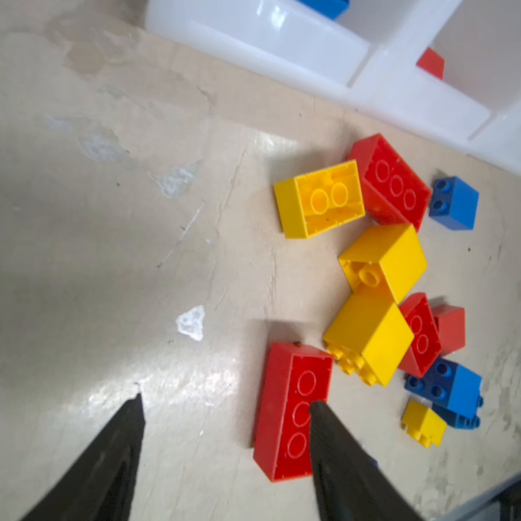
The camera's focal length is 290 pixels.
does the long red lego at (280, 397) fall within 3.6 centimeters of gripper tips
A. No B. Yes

A

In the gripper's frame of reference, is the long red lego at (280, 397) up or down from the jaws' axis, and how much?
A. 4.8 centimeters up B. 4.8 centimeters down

B

